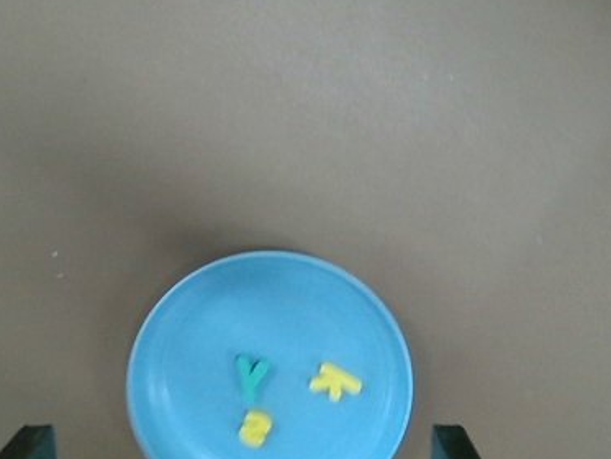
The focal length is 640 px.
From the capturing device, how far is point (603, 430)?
1.592 feet

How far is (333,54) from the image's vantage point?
0.431 meters

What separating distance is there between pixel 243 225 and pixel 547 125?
0.224 metres

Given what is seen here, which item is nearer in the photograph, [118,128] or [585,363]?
[118,128]

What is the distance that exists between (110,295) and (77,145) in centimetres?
11.0

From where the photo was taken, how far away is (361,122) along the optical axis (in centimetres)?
43.9

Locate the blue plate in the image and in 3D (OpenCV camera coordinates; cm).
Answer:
(187,438), at (-8.6, 15.1, 46.5)

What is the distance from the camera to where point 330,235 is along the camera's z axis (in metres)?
0.453

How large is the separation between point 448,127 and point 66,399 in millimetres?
339

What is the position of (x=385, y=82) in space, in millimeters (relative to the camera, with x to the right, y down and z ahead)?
(55, -101, 435)

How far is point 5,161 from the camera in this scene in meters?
0.435

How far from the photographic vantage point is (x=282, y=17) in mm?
425

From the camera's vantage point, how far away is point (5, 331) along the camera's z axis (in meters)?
0.456

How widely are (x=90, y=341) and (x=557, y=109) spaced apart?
14.60 inches

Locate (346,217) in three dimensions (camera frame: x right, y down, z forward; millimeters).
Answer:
(29, -9, 451)

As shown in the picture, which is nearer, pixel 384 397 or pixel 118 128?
pixel 118 128

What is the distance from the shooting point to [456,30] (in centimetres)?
43.1
